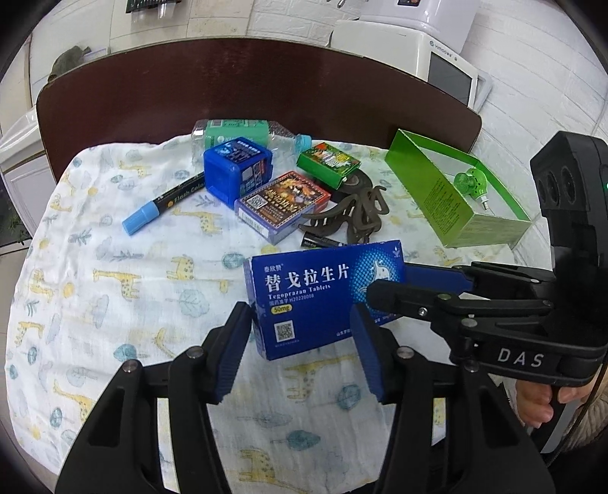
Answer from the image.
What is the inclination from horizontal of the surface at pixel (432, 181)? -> 89 degrees
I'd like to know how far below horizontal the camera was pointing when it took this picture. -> 49 degrees
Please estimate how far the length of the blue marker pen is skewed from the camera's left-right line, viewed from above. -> 54 degrees
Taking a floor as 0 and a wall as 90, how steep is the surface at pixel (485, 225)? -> 89 degrees
